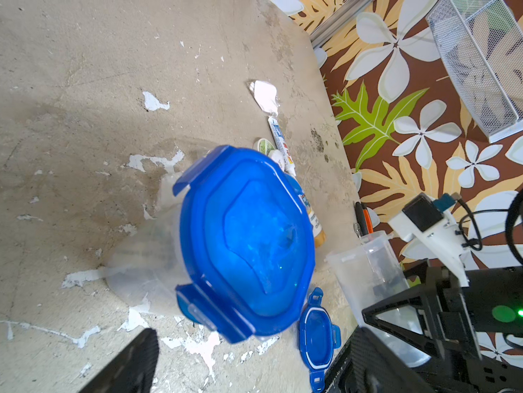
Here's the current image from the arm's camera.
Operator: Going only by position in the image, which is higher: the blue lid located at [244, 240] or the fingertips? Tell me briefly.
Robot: In the image, the blue lid located at [244, 240] appears higher than the fingertips.
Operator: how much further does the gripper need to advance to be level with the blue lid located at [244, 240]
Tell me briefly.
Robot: 1.0 inches ahead.
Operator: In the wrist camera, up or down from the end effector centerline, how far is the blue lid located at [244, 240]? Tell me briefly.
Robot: 1.2 inches up relative to the gripper axis.
